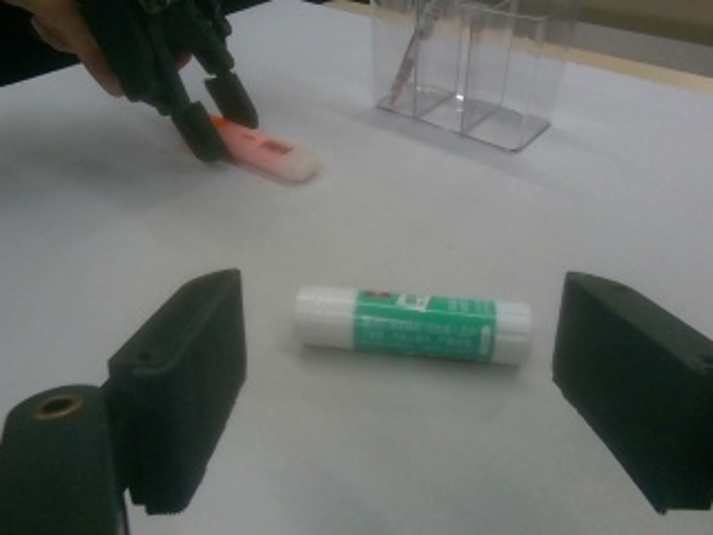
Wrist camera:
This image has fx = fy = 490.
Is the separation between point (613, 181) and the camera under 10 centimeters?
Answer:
No
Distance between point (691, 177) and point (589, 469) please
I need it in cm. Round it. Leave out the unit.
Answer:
22
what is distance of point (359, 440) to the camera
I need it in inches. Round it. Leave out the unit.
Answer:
7
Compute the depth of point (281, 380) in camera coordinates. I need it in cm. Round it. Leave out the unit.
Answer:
20
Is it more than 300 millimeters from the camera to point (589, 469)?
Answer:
No
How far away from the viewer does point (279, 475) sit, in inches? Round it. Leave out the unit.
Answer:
7
